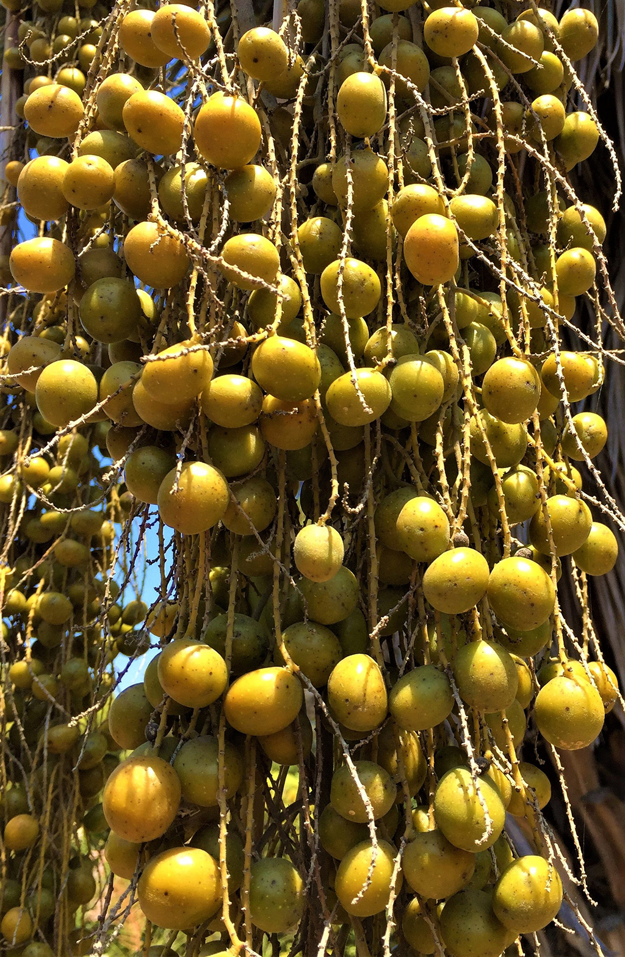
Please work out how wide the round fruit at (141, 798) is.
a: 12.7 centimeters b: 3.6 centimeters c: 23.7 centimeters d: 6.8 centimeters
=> b
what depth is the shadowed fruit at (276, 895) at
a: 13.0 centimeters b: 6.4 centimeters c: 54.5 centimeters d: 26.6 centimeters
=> c
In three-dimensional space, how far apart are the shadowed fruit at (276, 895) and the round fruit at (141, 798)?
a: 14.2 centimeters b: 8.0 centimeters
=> b
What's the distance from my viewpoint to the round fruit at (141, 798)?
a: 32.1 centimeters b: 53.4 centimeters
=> b
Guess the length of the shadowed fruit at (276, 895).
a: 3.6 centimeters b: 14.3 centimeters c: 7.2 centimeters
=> a
